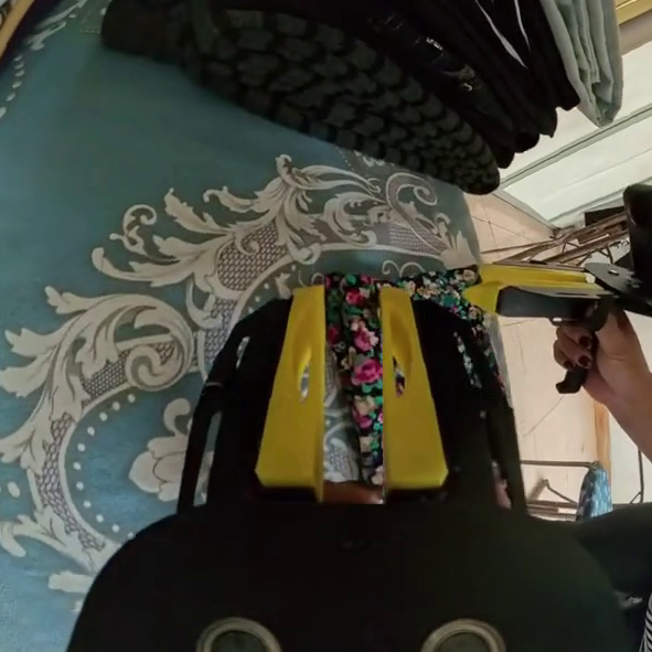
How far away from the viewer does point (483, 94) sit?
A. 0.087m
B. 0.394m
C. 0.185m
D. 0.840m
C
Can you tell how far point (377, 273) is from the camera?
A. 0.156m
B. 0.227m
B
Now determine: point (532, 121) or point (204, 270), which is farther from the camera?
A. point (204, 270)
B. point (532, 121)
B
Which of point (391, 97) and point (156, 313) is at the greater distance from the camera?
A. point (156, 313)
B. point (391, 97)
B
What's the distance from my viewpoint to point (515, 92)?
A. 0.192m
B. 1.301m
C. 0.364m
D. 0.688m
A
